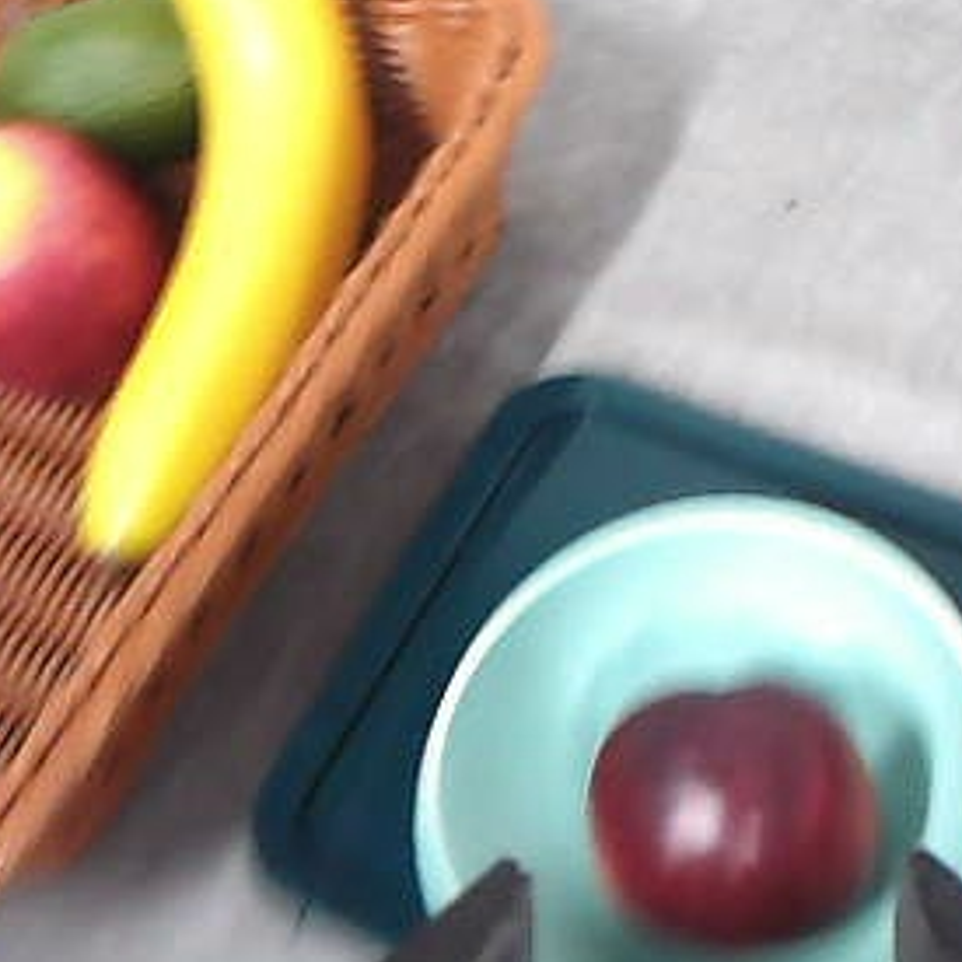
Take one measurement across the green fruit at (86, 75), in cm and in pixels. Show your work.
Actual size ≈ 4.3 cm
Endpoints: (62, 8), (115, 156)
Size in the image = sqrt((115 - 62)^2 + (156 - 8)^2) = 157 px
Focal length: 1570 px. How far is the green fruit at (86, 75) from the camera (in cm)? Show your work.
Distance from the camera = focal length * actual size / size in the image = 1570 * 4.3 / 157 = 43.0 cm
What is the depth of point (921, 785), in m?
0.344
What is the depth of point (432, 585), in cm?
41.2
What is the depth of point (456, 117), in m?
0.442
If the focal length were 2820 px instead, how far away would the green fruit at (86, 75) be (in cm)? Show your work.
Distance from the camera = focal length * actual size / size in the image = 2820 * 4.3 / 157 = 77.2 cm
